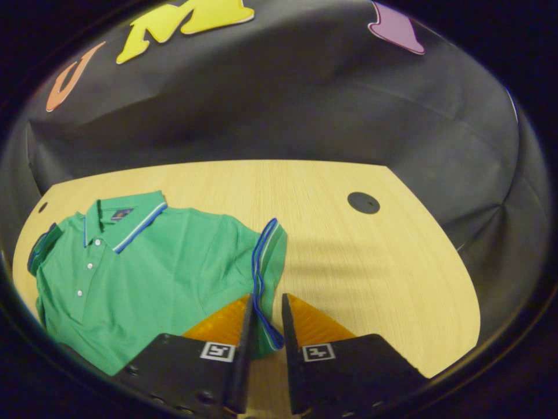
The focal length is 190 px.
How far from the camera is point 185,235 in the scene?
0.608 feet

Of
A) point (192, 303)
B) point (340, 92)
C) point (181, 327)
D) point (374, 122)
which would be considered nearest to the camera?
point (181, 327)

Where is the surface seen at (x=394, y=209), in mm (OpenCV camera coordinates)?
(187, -2, 258)

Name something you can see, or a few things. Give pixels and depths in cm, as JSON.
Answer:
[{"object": "bench", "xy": [362, 262], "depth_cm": 18.2}, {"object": "shirt", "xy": [147, 267], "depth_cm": 14.6}, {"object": "sleeve", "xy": [269, 262], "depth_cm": 17.5}]

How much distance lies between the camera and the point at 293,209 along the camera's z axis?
0.799ft

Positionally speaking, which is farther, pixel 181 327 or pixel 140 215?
pixel 140 215

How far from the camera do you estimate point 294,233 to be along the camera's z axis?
0.21m

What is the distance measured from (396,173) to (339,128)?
0.20 m

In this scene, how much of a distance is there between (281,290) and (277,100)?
33.9cm

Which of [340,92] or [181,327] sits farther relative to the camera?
[340,92]

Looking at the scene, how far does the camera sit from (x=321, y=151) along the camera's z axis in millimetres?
373

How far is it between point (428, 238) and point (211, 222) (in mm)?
308

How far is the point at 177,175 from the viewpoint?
0.995 ft

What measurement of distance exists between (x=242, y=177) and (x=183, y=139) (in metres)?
0.18

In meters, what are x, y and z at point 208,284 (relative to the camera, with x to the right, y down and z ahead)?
(-0.065, 0.079, 0.151)

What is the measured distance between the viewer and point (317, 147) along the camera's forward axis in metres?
0.37

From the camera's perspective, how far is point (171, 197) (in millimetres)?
252

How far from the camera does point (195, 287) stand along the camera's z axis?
0.14m
